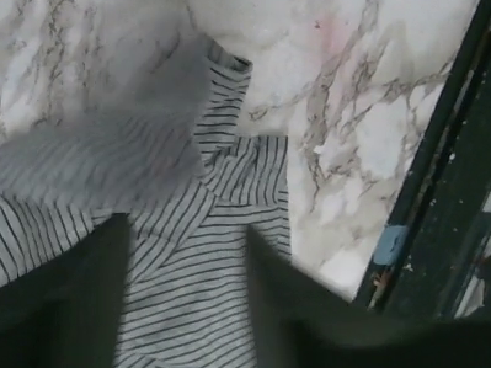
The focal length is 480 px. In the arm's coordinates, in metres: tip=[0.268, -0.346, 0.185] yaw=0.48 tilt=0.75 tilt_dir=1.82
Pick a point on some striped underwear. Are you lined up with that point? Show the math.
Striped underwear: pixel (163, 159)
Where the gripper would land if it went straight down: (135, 168)
Gap right in the image ≈ 0.018 m
Gap up in the image ≈ 0.006 m
Image right, in the arm's axes = (cos(yaw), sin(yaw)) = (cos(0.48), sin(0.48)) = (0.887, 0.462)
Image up, in the arm's axes = (-sin(yaw), cos(yaw)) = (-0.462, 0.887)
Move = gap right * image right + gap up * image up = 0.018 * (0.887, 0.462) + 0.006 * (-0.462, 0.887) = (0.013, 0.014) m
New position = tip + move = (0.268, -0.346) + (0.013, 0.014) = (0.281, -0.332) m
Distance to move = sqrt(0.013^2 + 0.014^2) = 0.019 m
Lined up (within 0.02 m)? 0.019 < 0.02, so yes
